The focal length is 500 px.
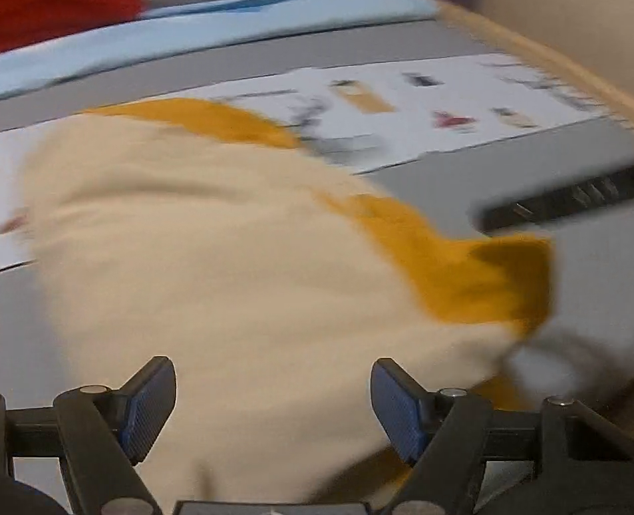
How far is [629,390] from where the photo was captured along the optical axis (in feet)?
1.167

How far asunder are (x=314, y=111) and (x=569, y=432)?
2.078ft

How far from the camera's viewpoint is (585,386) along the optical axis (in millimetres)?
350

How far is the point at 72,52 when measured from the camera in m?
0.757

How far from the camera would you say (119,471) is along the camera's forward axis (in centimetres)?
6.8

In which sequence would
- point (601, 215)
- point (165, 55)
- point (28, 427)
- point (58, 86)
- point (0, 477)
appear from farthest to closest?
point (165, 55)
point (58, 86)
point (601, 215)
point (28, 427)
point (0, 477)

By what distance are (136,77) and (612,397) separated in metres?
0.781

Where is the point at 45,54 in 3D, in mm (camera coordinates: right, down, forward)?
(-481, -365, 739)

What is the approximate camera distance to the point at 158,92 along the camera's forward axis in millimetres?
691

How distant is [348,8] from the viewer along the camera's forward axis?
1.051 metres

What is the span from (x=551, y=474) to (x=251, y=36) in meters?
0.977

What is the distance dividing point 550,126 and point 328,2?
0.617 metres

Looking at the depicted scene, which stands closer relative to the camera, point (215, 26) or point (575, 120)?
point (575, 120)

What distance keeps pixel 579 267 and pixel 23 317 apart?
1.713 feet

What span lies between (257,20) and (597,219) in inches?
30.82

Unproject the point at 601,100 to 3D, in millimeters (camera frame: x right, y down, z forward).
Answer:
(599, -318, 873)

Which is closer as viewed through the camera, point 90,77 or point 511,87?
point 90,77

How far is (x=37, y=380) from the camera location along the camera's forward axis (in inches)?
12.03

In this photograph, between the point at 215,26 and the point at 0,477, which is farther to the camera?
the point at 215,26

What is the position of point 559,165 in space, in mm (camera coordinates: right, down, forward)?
(345, -127, 633)

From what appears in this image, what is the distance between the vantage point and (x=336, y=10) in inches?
40.71

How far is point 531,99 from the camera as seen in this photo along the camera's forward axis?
82.2 cm

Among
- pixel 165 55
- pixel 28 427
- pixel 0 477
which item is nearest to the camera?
pixel 0 477
